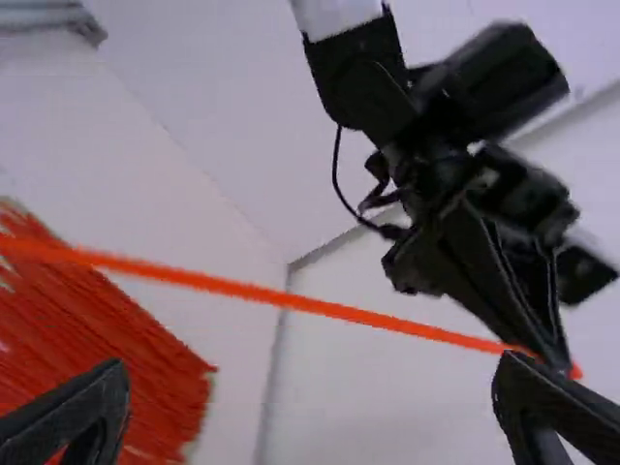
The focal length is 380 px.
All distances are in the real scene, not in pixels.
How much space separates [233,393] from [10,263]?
35.5cm

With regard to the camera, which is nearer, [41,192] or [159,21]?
[41,192]

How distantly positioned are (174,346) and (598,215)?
25.16 inches

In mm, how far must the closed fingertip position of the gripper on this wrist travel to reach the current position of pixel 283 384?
639

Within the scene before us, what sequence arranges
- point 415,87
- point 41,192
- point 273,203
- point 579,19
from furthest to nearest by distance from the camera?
point 273,203 > point 579,19 > point 41,192 > point 415,87

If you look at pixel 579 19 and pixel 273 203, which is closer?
pixel 579 19

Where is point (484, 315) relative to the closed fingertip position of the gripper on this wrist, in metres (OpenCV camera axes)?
(0.085, 0.004, 0.091)

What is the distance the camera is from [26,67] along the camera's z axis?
0.546 metres

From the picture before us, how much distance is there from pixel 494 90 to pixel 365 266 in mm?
582

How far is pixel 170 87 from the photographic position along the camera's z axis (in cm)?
74.1

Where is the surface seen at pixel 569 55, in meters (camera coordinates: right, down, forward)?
(0.459, -0.323, 0.669)

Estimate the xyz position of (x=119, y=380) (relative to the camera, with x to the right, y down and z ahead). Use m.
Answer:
(-0.046, 0.034, 0.090)

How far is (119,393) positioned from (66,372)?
38.7 cm

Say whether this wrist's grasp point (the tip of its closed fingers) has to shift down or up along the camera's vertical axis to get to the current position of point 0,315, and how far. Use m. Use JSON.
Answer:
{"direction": "down", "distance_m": 0.042}

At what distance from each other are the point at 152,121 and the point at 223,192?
20.5 centimetres

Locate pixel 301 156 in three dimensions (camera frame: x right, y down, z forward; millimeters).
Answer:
(-20, -171, 806)

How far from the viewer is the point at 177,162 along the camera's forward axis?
766 mm

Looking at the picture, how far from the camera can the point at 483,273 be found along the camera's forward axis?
0.187 m

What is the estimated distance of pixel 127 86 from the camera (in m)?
0.739

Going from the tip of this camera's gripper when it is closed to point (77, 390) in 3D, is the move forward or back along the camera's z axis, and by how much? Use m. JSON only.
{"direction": "back", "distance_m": 0.020}

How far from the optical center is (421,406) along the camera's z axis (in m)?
0.505

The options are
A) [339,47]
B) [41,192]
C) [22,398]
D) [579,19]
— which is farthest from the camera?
[579,19]

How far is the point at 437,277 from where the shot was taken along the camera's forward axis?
0.678ft

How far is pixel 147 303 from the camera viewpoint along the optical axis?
53.5cm

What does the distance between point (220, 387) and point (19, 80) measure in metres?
0.526

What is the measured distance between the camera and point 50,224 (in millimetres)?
464

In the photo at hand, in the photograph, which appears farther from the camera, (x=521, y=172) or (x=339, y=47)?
(x=339, y=47)
